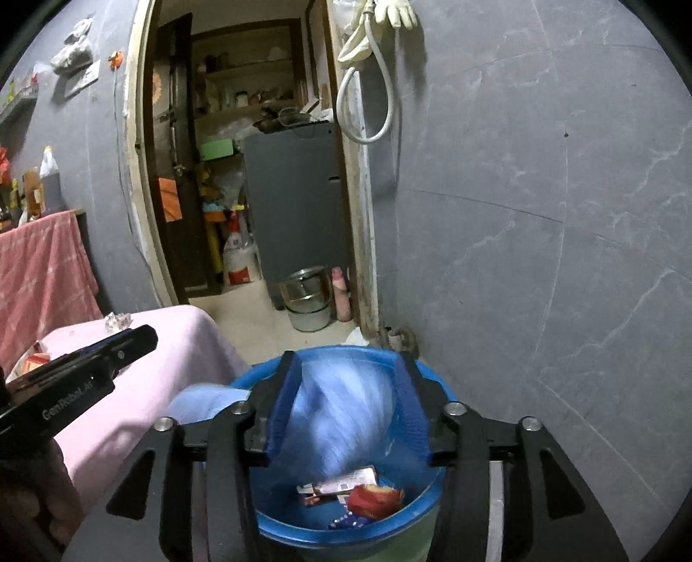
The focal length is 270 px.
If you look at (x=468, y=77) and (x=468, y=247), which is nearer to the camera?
(x=468, y=77)

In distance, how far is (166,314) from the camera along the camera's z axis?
1.104 feet

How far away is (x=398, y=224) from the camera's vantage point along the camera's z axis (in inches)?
34.44

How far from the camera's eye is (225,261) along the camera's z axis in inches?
64.06

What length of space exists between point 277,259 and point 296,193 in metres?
0.316

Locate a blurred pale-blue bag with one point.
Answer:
[341,419]

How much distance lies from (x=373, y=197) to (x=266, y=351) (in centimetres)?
72.0

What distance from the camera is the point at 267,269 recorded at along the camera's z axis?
1.200 meters

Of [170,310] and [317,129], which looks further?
[317,129]

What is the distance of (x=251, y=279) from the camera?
1.701 metres

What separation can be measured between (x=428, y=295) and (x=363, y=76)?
28.34 inches

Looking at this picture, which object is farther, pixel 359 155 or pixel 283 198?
pixel 283 198

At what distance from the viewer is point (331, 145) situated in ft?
3.560

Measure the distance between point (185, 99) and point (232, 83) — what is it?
1.932 ft

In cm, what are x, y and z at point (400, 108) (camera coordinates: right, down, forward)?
(17.1, -53.8, 65.0)

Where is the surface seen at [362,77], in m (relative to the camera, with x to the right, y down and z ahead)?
(0.059, -0.652, 0.627)

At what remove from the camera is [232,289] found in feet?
5.329

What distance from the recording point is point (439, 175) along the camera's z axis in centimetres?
59.0
